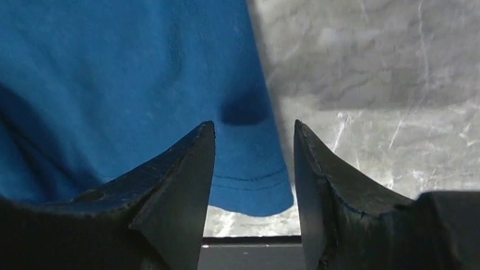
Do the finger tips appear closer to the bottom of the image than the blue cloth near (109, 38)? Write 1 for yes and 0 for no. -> 1
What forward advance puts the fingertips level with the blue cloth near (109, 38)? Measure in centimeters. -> 3.1
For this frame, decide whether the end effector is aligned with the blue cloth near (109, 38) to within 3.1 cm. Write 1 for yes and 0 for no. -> 0
